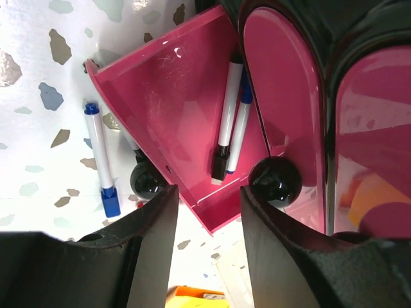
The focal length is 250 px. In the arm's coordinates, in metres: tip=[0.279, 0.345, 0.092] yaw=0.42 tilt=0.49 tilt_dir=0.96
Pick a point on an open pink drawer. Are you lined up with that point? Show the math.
Open pink drawer: at (161, 103)
Going straight down, the gripper lands at: (173, 135)
Gap right in the image ≈ -0.008 m
Gap up in the image ≈ 0.029 m
Image right, in the arm's axes = (cos(yaw), sin(yaw)) = (cos(0.42), sin(0.42)) = (0.913, 0.408)
Image up, in the arm's axes = (-sin(yaw), cos(yaw)) = (-0.408, 0.913)
Move = gap right × image right + gap up × image up = -0.008 × (0.913, 0.408) + 0.029 × (-0.408, 0.913) = (-0.019, 0.023) m
Goal = tip + move = (0.279, 0.345) + (-0.019, 0.023) = (0.260, 0.368) m
Length of the move = √((-0.019)² + 0.023²) = 0.030 m
Lined up (within 0.02 m)? 0.030 ≥ 0.02, so no
